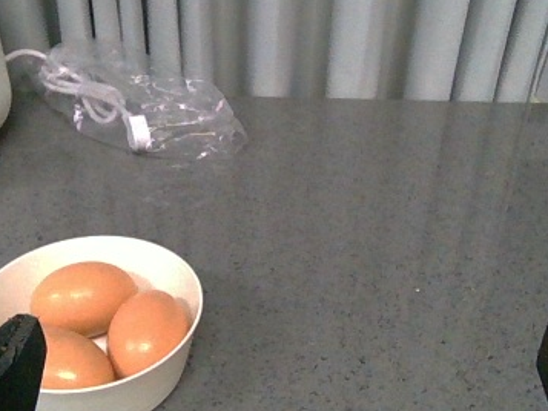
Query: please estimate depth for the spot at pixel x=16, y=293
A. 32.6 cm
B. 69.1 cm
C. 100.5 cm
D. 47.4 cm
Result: A
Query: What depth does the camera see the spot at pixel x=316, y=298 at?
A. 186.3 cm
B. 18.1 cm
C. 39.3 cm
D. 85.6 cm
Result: C
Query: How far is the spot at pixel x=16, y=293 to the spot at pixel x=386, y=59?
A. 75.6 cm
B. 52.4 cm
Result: B
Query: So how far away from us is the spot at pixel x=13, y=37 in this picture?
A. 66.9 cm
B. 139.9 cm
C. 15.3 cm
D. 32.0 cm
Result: A
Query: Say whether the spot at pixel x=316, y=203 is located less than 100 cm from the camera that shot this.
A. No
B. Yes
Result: B
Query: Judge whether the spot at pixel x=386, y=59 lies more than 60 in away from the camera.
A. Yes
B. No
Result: B
